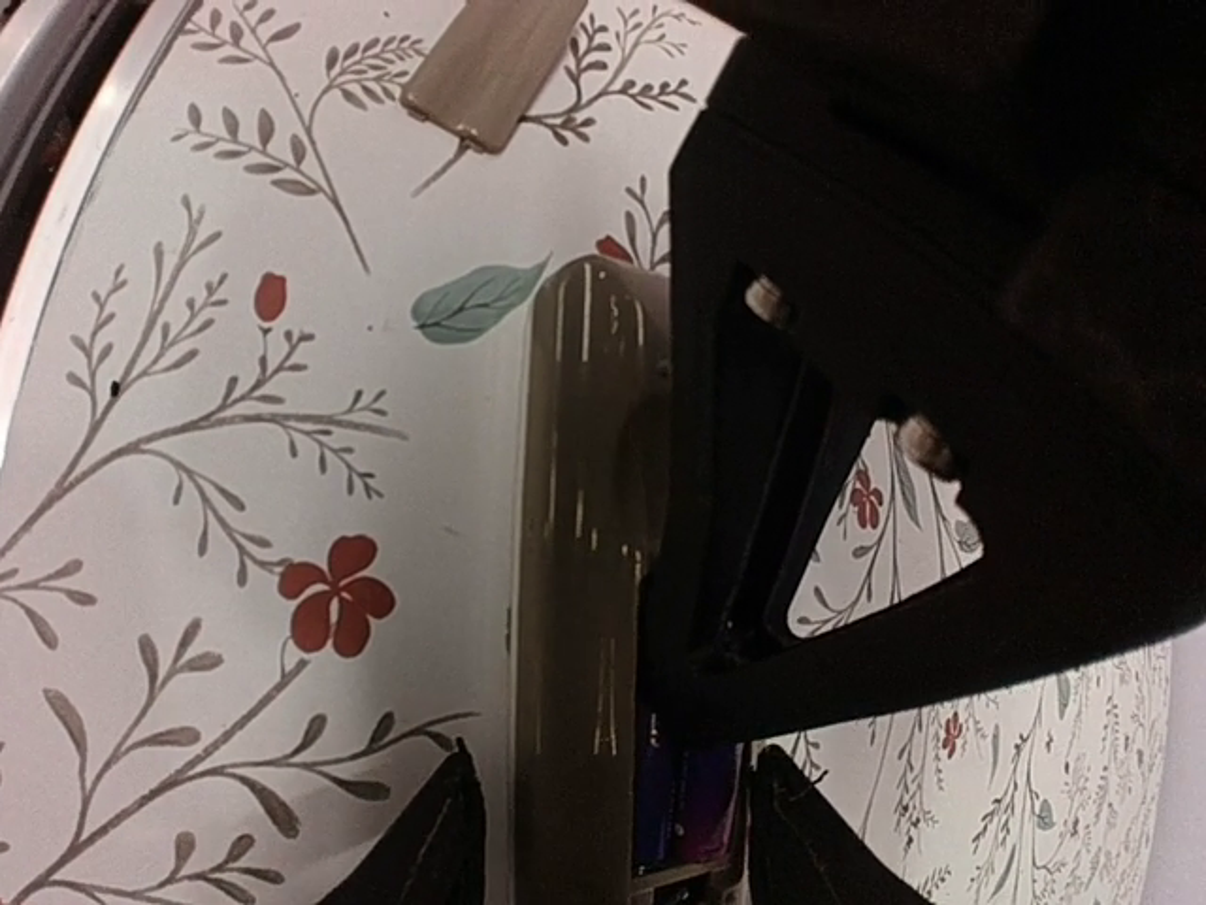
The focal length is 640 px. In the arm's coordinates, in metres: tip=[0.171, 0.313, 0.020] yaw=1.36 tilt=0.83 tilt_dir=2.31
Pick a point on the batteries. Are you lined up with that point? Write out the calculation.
Batteries: pixel (683, 802)
Where the gripper would land, going straight down: (614, 777)
Error right in the image ~ 0.008 m
Error up in the image ~ -0.004 m
Image right, in the arm's axes = (cos(yaw), sin(yaw)) = (cos(1.36), sin(1.36)) = (0.209, 0.978)
Image up, in the arm's axes = (-sin(yaw), cos(yaw)) = (-0.978, 0.209)
Move = error right * image right + error up * image up = 0.008 * (0.209, 0.978) + (-0.004) * (-0.978, 0.209) = (0.006, 0.007) m
Target = tip + move = (0.171, 0.313) + (0.006, 0.007) = (0.177, 0.320) m
Length of the move = sqrt(0.006**2 + 0.007**2) = 0.009 m
Lined up (within 0.02 m)? 0.009 < 0.02, so yes
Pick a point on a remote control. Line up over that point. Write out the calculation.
Remote control: pixel (586, 530)
Where the gripper would land, going straight down: (614, 777)
Error right in the image ~ -0.006 m
Error up in the image ~ 0.040 m
Image right, in the arm's axes = (cos(yaw), sin(yaw)) = (cos(1.36), sin(1.36)) = (0.209, 0.978)
Image up, in the arm's axes = (-sin(yaw), cos(yaw)) = (-0.978, 0.209)
Move = error right * image right + error up * image up = -0.006 * (0.209, 0.978) + 0.040 * (-0.978, 0.209) = (-0.040, 0.002) m
Target = tip + move = (0.171, 0.313) + (-0.040, 0.002) = (0.131, 0.315) m
Length of the move = sqrt((-0.040)**2 + 0.002**2) = 0.040 m
Lined up before the move (within 0.02 m)? 0.040 >= 0.02, so no
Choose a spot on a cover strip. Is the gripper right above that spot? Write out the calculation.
Cover strip: pixel (494, 65)
Where the gripper would land, going straight down: (614, 777)
Error right in the image ~ -0.018 m
Error up in the image ~ 0.138 m
Image right, in the arm's axes = (cos(yaw), sin(yaw)) = (cos(1.36), sin(1.36)) = (0.209, 0.978)
Image up, in the arm's axes = (-sin(yaw), cos(yaw)) = (-0.978, 0.209)
Move = error right * image right + error up * image up = -0.018 * (0.209, 0.978) + 0.138 * (-0.978, 0.209) = (-0.139, 0.011) m
Target = tip + move = (0.171, 0.313) + (-0.139, 0.011) = (0.032, 0.324) m
Length of the move = sqrt((-0.139)**2 + 0.011**2) = 0.139 m
Lined up (within 0.02 m)? 0.139 >= 0.02, so no
